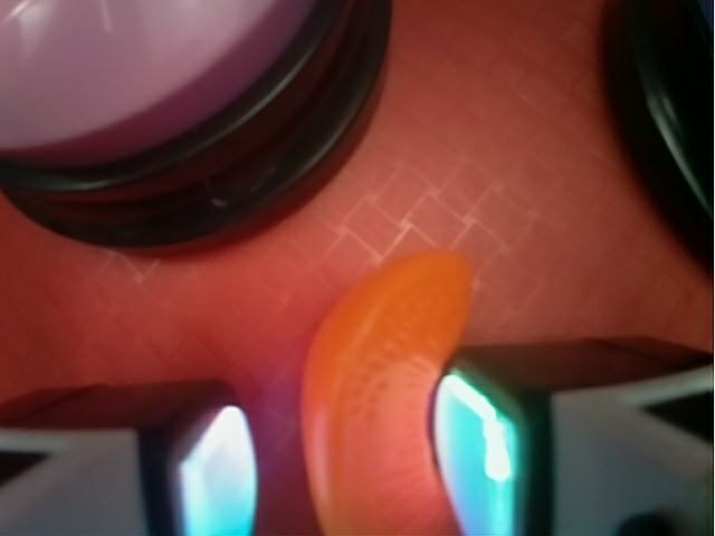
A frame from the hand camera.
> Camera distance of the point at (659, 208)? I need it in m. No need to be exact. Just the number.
0.06
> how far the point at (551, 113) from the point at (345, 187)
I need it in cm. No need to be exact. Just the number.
4
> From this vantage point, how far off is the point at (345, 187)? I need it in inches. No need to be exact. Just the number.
3
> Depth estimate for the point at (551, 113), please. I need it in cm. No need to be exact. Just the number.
7
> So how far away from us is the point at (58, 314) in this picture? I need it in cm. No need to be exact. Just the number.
7
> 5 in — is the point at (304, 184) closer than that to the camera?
Yes.
